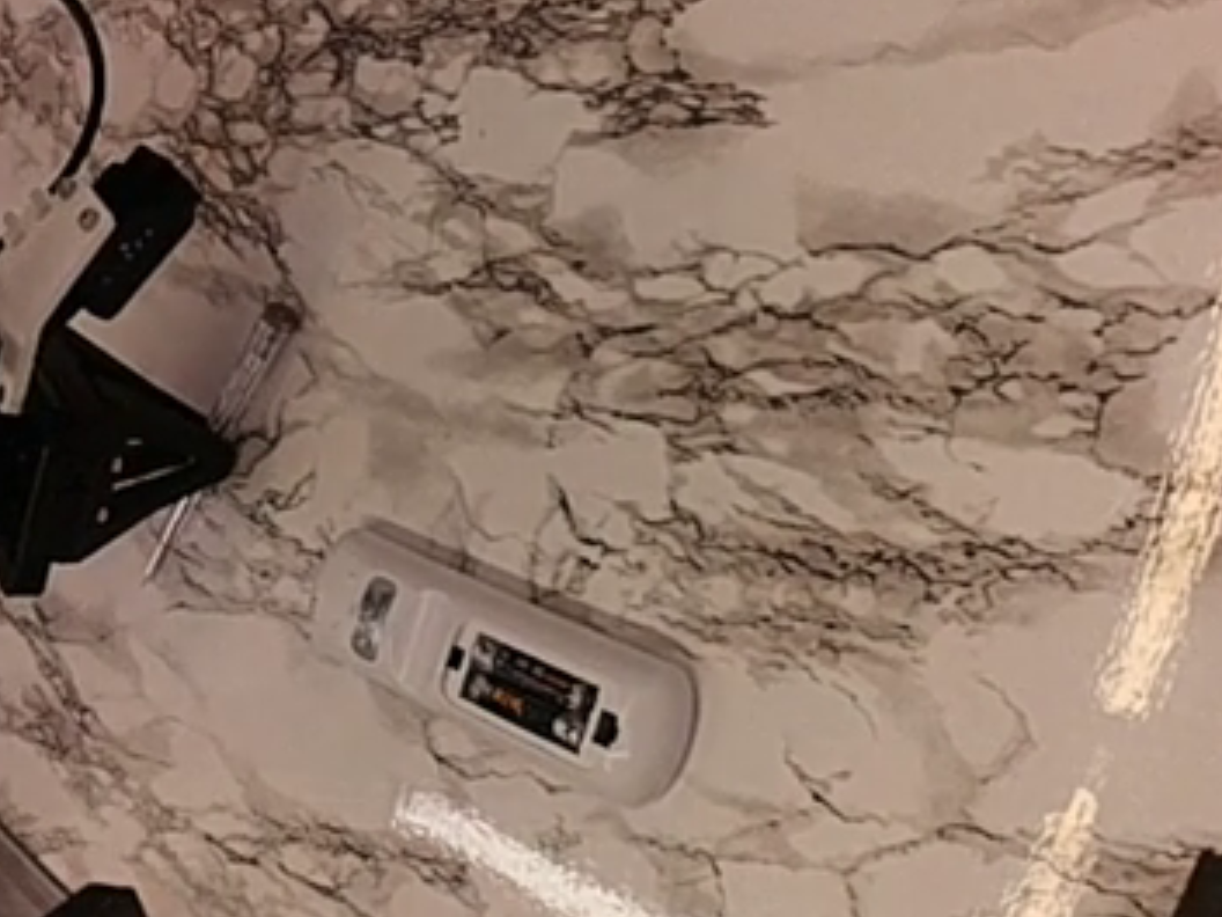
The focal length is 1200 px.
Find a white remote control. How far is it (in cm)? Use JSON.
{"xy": [605, 710], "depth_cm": 33.4}
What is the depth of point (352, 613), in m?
0.380
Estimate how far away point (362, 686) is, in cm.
39.8
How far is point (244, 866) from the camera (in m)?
0.407
